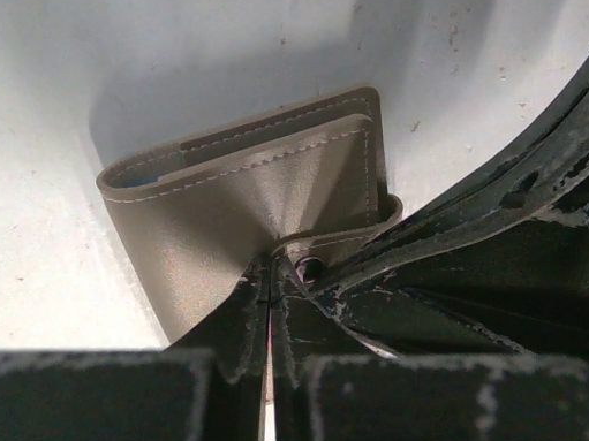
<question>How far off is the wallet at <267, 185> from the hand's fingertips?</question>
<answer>Roughly 30 mm</answer>
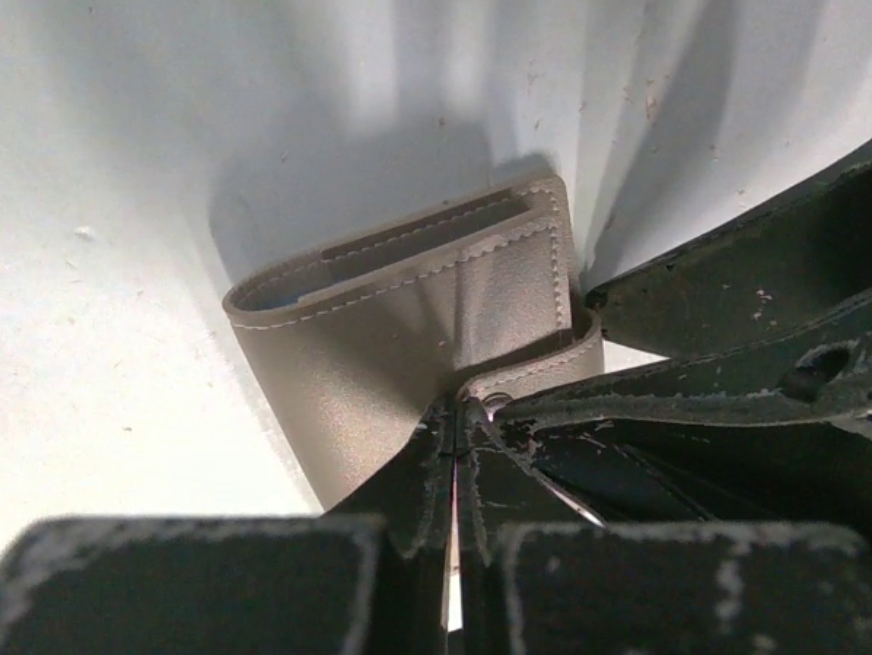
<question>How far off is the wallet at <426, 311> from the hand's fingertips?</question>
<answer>Roughly 27 mm</answer>
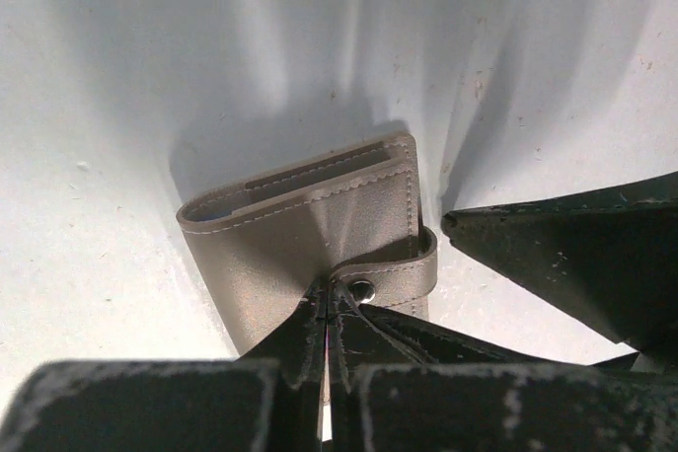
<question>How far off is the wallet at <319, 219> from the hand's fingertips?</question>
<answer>Roughly 30 mm</answer>
